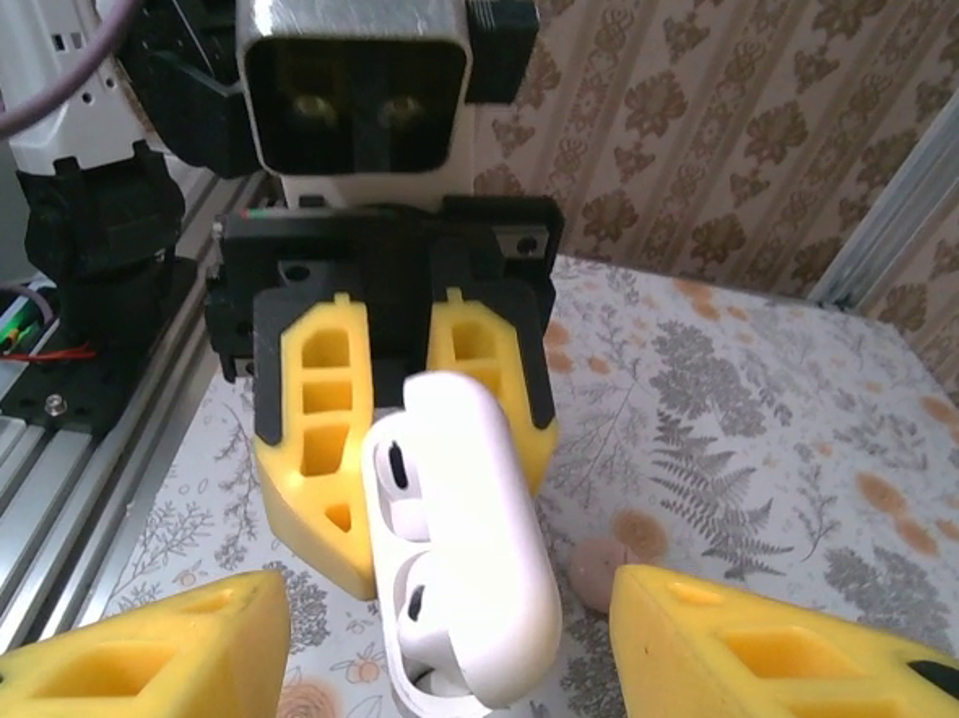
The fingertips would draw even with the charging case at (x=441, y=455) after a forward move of 2.8 centimeters.
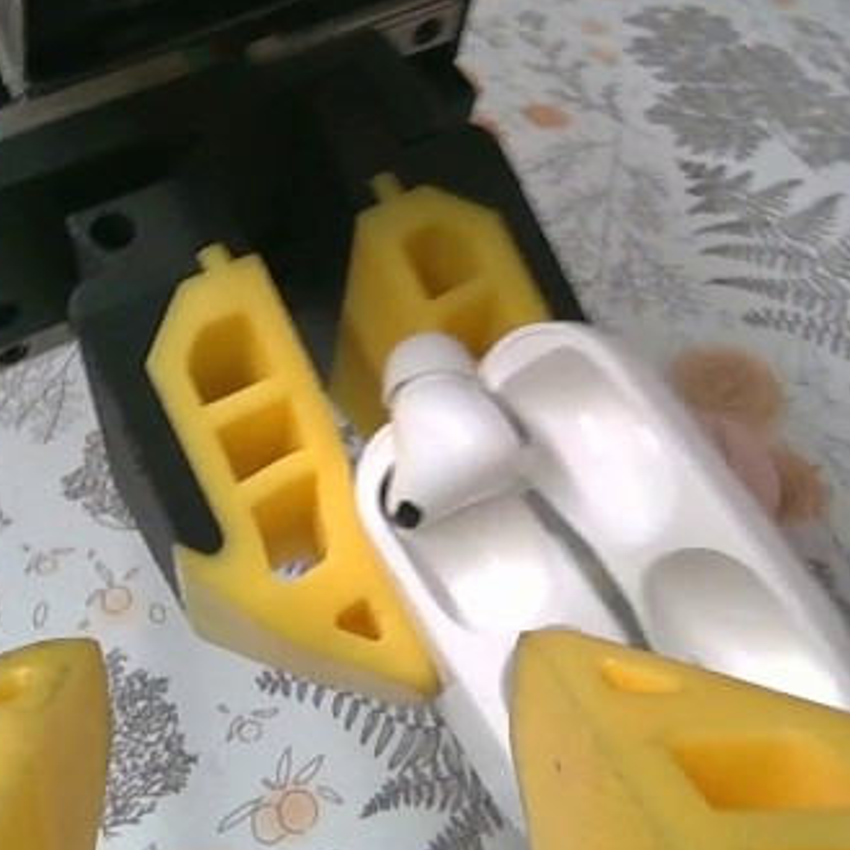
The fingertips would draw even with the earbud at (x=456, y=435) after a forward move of 3.0 centimeters.
